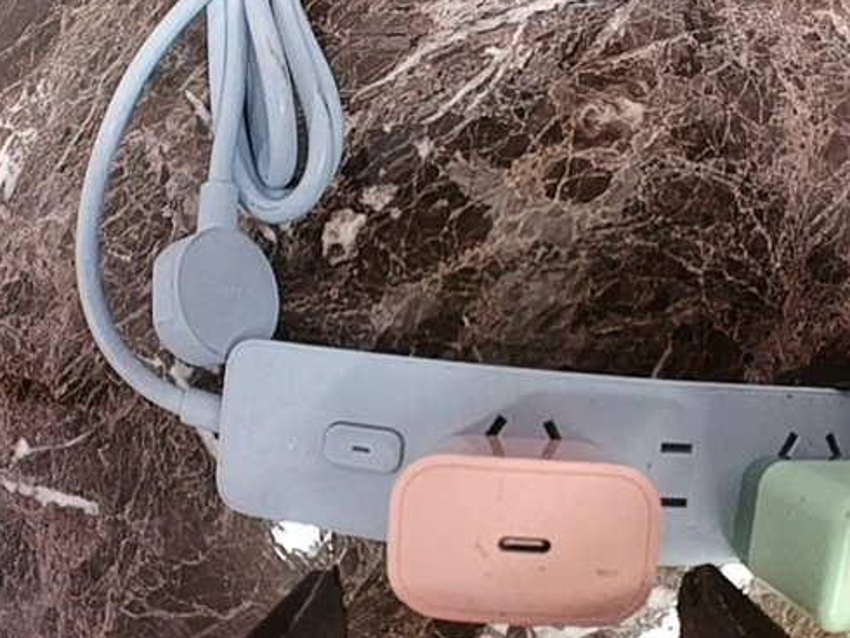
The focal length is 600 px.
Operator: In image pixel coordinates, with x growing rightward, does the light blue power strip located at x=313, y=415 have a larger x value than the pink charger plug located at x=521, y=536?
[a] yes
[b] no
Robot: [b] no
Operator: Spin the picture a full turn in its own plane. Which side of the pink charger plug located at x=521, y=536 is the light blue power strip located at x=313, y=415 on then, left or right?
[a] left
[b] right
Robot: [a] left
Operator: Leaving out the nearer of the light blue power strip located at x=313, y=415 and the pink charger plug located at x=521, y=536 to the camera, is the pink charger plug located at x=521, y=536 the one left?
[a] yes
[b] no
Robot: [b] no
